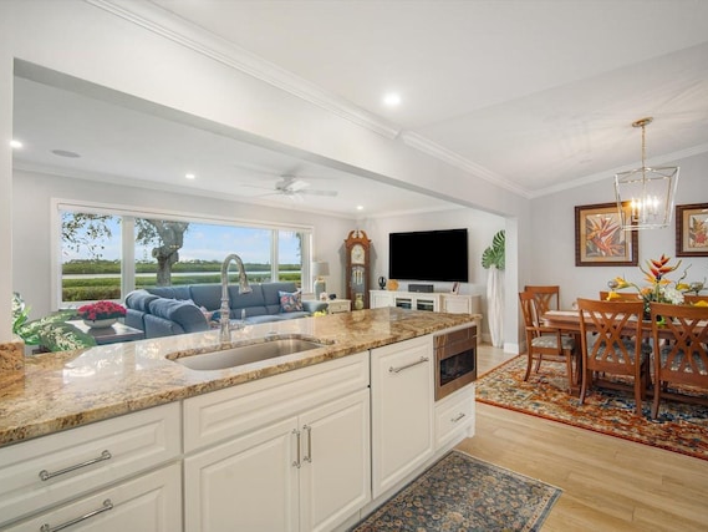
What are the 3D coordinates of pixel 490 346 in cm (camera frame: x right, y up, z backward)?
(217, -128, -584)

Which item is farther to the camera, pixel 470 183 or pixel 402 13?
pixel 470 183

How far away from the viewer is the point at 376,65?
212 cm

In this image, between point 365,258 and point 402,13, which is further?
point 365,258

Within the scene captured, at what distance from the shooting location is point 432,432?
2313 millimetres

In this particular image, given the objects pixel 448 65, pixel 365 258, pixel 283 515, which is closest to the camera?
pixel 283 515

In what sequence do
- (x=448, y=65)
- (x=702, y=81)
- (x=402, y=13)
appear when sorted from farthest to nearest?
(x=702, y=81), (x=448, y=65), (x=402, y=13)

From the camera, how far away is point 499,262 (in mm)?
5816

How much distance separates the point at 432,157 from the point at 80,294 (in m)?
4.60

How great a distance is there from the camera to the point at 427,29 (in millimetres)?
1841

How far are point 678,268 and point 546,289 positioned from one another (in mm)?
1750

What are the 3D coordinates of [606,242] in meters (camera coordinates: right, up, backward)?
(3.55, 0.33, -5.19)

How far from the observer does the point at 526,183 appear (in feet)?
17.3

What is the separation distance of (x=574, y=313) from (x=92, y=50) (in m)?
4.51

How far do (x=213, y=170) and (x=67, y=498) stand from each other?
3.98 meters

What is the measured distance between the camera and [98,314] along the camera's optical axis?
3.64 metres

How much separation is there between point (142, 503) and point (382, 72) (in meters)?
2.30

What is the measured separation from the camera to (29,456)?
0.90 metres

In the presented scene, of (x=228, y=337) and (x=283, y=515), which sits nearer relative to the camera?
(x=283, y=515)

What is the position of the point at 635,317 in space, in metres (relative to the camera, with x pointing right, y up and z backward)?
(2.69, -0.49, -3.54)

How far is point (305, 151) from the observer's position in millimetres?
2290

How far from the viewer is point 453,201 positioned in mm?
4119

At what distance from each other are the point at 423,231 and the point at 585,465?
5.09 metres
